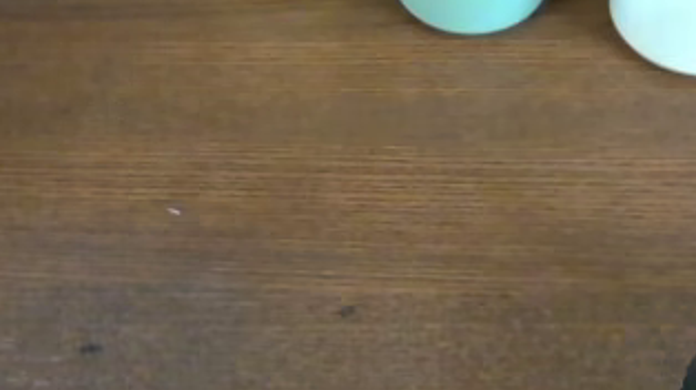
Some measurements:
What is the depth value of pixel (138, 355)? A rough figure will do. Depth: 0.21 metres.
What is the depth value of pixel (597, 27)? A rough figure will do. Depth: 0.26 metres.
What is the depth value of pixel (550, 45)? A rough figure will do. Depth: 0.25 metres.
